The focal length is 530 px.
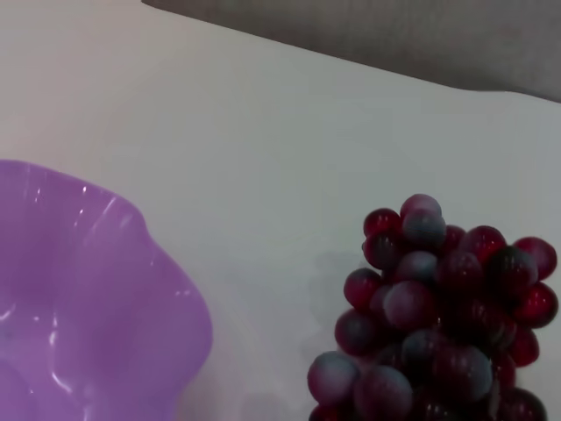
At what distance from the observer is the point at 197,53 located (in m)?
0.48

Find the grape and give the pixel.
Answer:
(438,316)

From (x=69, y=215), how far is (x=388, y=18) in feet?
1.16

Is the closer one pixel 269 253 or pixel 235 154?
pixel 269 253

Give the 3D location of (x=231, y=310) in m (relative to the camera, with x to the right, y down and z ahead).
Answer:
(-0.027, 0.048, 0.259)

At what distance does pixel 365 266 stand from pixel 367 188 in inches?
2.87

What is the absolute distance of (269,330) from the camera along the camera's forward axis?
0.828ft

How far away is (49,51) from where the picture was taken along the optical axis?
45.4 cm

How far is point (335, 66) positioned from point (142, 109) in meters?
0.18

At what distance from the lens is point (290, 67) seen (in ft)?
1.55

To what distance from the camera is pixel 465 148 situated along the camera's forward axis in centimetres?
39.6

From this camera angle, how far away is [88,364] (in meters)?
0.22

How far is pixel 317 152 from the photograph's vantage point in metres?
0.38

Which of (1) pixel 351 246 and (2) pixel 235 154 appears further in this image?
(2) pixel 235 154

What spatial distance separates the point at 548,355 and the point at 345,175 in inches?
6.31

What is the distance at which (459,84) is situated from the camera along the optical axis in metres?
0.49

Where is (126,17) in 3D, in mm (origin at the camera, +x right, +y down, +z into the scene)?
(-156, -191, 524)

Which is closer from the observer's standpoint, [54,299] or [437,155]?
[54,299]
